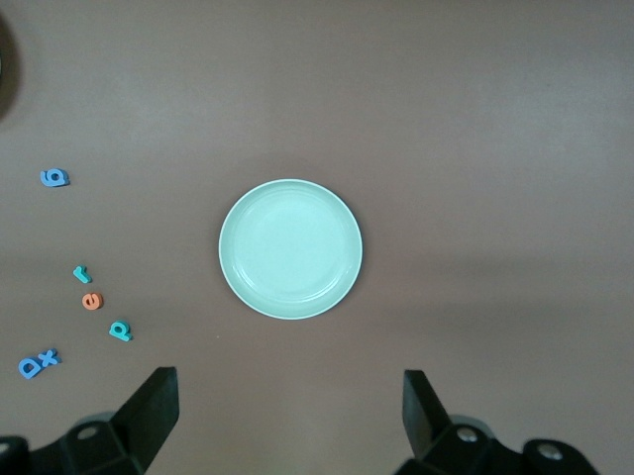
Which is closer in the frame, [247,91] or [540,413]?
[247,91]

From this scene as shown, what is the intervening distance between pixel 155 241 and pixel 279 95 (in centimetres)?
27.6

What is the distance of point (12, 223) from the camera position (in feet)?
1.827

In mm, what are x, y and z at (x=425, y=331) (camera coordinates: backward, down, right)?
(-574, 138, 159)

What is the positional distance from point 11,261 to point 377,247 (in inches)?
21.45

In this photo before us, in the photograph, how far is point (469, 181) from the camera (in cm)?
53.6

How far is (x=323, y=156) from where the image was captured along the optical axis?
21.03 inches

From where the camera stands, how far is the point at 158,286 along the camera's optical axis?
0.570 metres

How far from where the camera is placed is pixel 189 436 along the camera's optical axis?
0.612m

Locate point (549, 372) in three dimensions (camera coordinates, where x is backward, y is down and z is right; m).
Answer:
(-0.582, 0.205, 0.352)

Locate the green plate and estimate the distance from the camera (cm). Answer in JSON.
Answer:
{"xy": [291, 247], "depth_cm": 55.1}

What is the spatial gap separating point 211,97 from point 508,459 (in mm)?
531

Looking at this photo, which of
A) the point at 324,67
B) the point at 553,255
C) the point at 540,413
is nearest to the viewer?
the point at 324,67

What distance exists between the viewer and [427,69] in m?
0.512

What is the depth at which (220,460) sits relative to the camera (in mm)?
618

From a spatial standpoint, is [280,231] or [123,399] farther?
[123,399]

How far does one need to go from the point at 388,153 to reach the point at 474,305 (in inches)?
10.10

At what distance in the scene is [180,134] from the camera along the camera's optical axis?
532 millimetres
